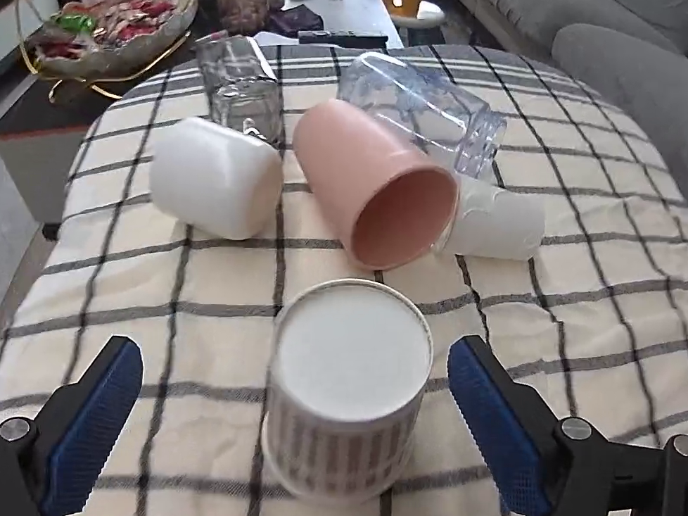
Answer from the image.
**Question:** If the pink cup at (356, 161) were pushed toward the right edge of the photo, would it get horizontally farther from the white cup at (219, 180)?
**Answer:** Yes

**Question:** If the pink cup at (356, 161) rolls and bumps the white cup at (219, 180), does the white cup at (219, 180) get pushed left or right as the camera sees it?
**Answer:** Left

